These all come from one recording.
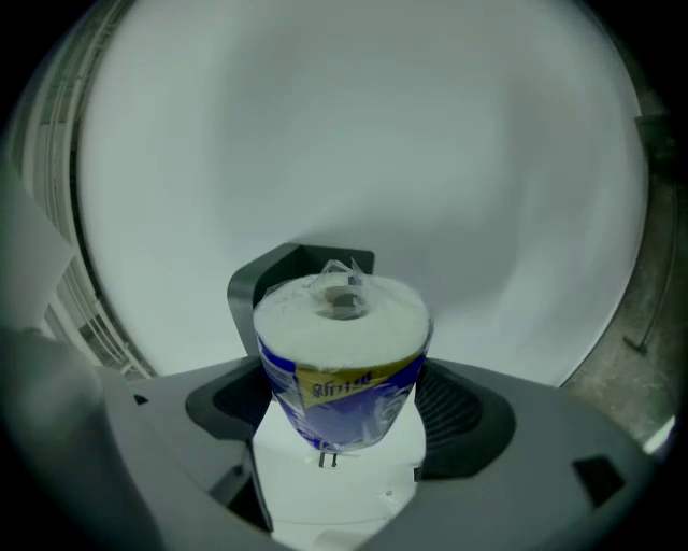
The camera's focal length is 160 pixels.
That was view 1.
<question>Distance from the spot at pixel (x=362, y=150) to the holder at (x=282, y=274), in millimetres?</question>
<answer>130 millimetres</answer>
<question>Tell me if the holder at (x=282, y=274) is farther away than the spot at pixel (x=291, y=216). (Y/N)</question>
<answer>N</answer>
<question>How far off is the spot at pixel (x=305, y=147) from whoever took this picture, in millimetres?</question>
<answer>125 millimetres</answer>
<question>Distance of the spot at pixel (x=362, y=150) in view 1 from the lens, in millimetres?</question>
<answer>121 millimetres</answer>
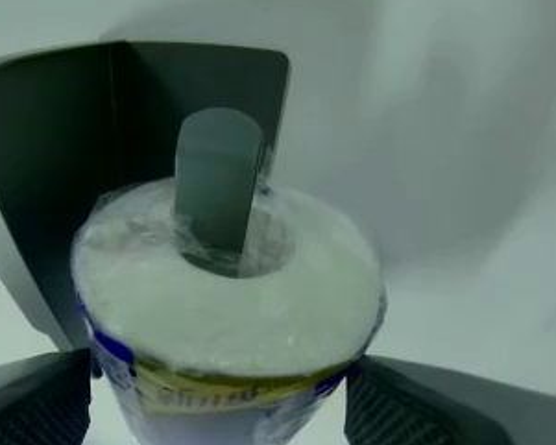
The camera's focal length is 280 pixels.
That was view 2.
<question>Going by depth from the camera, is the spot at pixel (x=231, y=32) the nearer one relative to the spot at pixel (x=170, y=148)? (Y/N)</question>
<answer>Y</answer>
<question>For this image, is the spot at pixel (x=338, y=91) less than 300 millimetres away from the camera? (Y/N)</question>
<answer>Y</answer>
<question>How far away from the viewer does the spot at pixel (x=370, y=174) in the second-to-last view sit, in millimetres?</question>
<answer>129 millimetres</answer>
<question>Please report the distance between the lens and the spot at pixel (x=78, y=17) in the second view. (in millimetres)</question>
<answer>93 millimetres</answer>
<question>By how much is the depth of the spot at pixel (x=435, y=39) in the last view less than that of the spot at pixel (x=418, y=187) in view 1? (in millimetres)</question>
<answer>22 millimetres</answer>
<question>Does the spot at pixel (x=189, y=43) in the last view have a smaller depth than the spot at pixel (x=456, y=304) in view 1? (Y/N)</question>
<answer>Y</answer>
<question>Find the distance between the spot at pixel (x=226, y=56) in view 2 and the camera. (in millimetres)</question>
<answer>110 millimetres</answer>
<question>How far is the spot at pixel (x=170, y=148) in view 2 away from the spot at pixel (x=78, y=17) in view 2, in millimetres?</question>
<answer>83 millimetres</answer>
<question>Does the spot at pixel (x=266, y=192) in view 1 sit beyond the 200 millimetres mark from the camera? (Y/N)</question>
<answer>N</answer>
